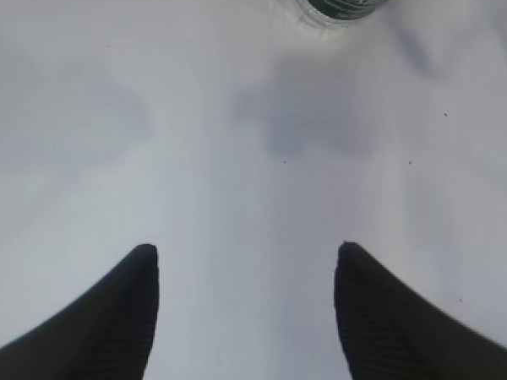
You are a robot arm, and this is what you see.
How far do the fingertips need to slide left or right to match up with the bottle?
right 4.6 cm

